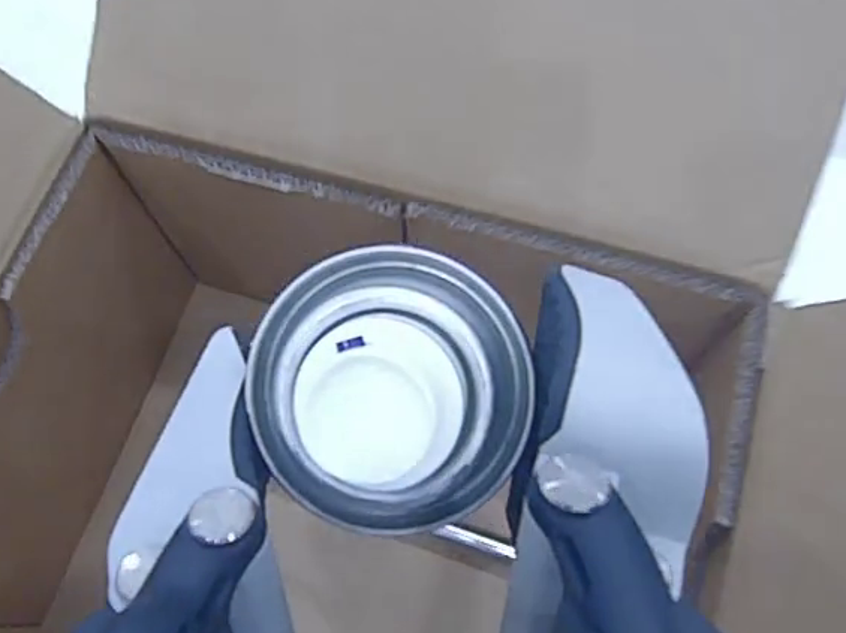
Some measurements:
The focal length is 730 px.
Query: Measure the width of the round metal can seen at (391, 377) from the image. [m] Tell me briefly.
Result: The round metal can seen at (391, 377): about 0.041 metres.
